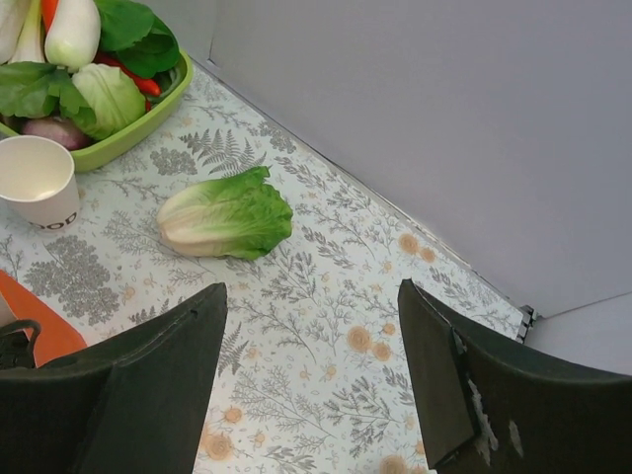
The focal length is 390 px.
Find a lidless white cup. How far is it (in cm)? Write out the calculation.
Location: (38, 185)
Opposite edges: (39, 137), (39, 228)
Span in the image = 228 − 137 = 91 px
Actual span ≈ 11.4 cm
Depth = focal length × actual span ÷ span in the image = 390 × 11.4 ÷ 91 = 48.9 cm
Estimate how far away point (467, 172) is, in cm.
59.5
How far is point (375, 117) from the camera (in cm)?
61.1
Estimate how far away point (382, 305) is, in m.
0.626
